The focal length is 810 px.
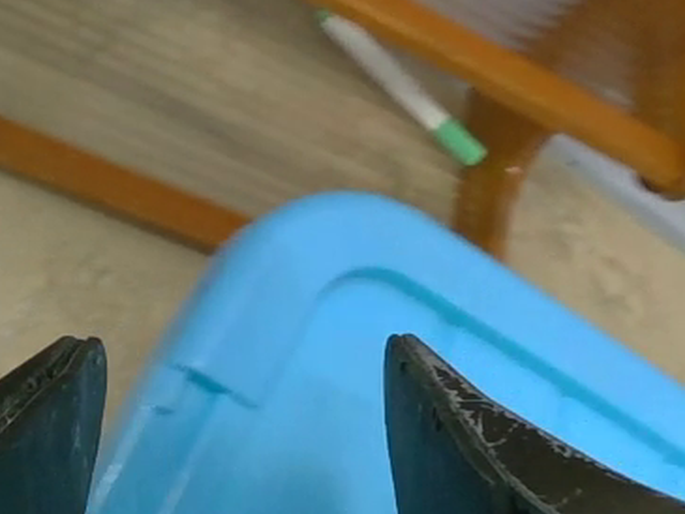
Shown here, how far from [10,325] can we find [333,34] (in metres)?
0.234

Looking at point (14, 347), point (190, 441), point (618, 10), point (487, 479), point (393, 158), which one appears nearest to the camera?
point (487, 479)

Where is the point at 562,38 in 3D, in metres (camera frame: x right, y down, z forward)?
(0.118, -0.118, 0.440)

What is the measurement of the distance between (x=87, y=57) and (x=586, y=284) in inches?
13.15

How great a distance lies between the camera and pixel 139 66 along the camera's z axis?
0.395 meters

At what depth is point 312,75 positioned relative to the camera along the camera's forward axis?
45.1 cm

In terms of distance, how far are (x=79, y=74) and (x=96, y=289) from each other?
0.348ft

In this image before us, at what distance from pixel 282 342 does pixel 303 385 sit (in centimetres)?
1.1

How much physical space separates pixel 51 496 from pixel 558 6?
40.6 centimetres

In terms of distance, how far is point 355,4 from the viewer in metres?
0.278

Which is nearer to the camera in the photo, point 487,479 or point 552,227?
point 487,479

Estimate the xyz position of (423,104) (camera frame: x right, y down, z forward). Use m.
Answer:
(0.044, -0.086, 0.456)

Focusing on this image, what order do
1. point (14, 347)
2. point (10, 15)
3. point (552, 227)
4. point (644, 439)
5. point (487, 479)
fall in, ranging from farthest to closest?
point (552, 227) > point (10, 15) > point (14, 347) > point (644, 439) > point (487, 479)

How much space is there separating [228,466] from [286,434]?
1.6 centimetres

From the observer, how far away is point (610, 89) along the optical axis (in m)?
0.388

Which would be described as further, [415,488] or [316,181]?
[316,181]

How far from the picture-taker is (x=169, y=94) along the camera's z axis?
40.0 cm

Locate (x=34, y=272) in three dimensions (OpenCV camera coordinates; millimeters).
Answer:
(-134, 7, 342)

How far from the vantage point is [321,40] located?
46.1cm

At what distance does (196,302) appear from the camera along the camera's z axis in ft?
0.607

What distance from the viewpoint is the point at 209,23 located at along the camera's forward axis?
42.4cm

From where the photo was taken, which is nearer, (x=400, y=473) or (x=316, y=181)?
(x=400, y=473)

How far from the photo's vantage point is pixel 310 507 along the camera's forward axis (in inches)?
7.16
